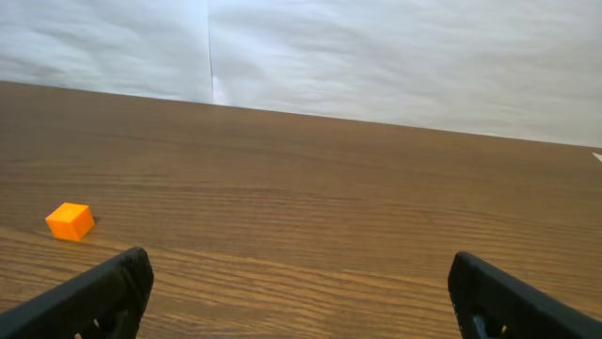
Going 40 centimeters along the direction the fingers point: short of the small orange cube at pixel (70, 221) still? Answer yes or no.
No.
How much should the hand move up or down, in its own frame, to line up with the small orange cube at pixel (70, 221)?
11.2 centimeters down.
